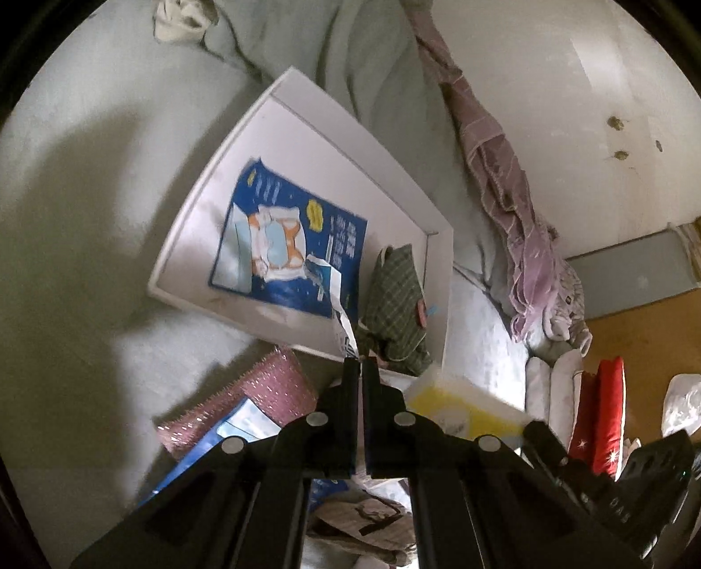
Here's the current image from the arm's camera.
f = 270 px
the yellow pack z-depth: 13.4 cm
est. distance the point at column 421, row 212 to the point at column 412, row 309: 13.9 cm
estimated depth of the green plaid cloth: 21.3 cm
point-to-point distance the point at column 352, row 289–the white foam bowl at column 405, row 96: no white foam bowl visible
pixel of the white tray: column 397, row 173
